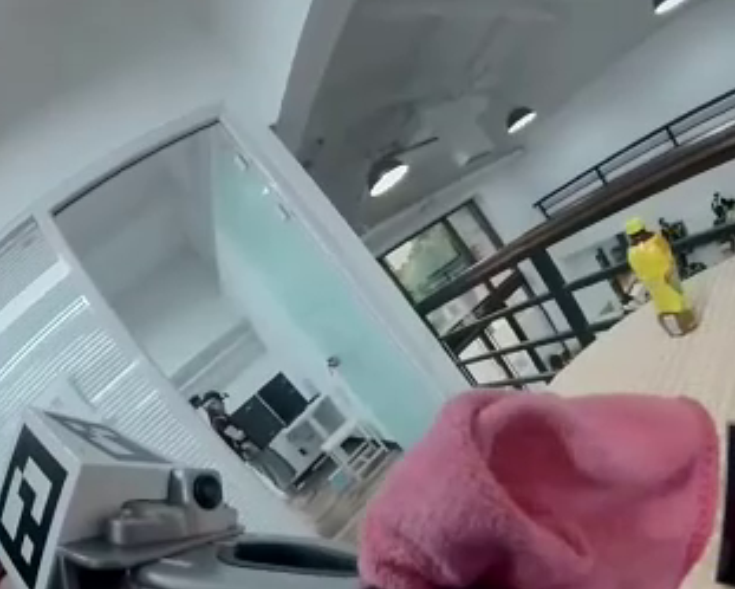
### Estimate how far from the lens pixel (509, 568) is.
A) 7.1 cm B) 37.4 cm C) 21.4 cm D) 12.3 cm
A

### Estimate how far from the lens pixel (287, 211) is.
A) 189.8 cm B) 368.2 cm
A

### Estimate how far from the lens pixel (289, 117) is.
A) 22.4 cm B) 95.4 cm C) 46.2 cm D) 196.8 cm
D

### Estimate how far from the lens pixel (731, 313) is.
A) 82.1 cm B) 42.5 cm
B

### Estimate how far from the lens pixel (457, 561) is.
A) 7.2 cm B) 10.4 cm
A

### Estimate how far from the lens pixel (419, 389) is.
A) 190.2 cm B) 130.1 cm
A

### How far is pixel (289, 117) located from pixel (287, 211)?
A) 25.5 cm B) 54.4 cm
B

